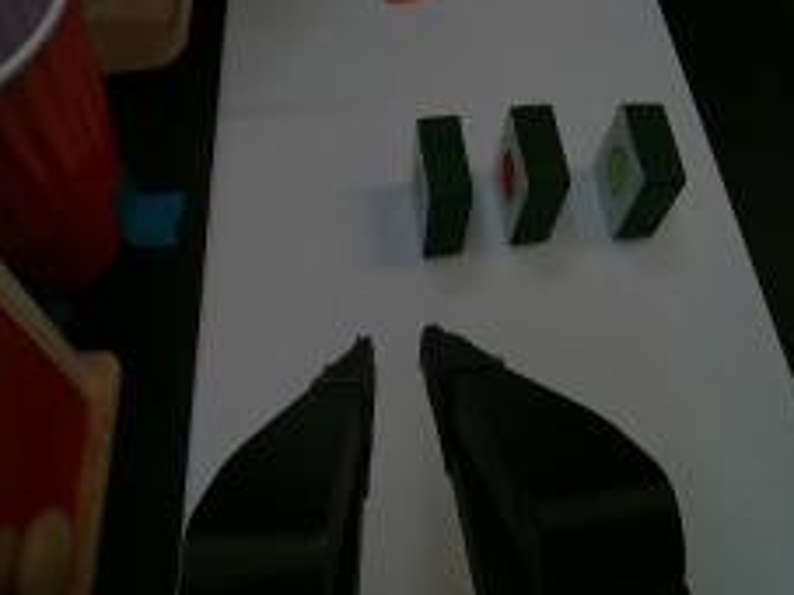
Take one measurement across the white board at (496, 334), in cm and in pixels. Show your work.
Real size ≈ 24.9 cm
Opposite edges: (201, 334), (774, 334)
Size in pixels = 774 - 201 = 573 px
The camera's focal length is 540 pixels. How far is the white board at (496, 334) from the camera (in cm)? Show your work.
Distance = focal length · real size / size in pixels = 540 · 24.9 / 573 = 23.5 cm
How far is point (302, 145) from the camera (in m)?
0.265
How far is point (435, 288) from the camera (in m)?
0.238
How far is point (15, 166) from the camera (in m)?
0.175
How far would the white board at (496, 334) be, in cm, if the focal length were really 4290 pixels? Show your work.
Distance = focal length · real size / size in pixels = 4290 · 24.9 / 573 = 186.4 cm
